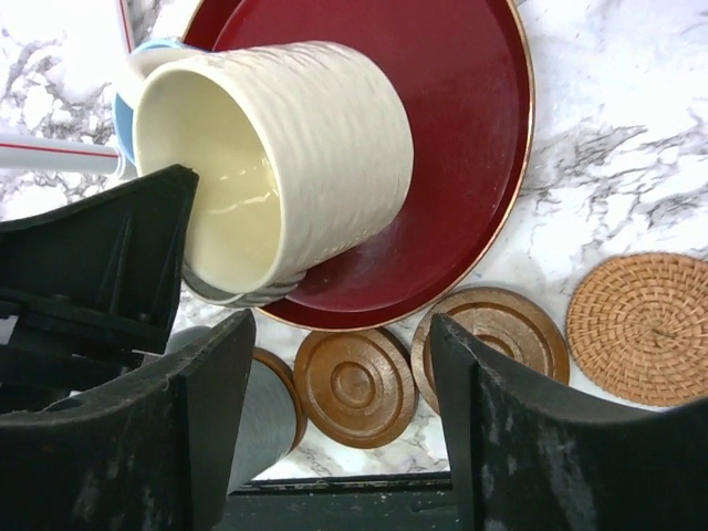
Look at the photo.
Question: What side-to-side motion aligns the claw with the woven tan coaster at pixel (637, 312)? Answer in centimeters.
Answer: right by 18.1

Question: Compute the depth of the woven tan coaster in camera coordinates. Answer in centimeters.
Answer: 26.8

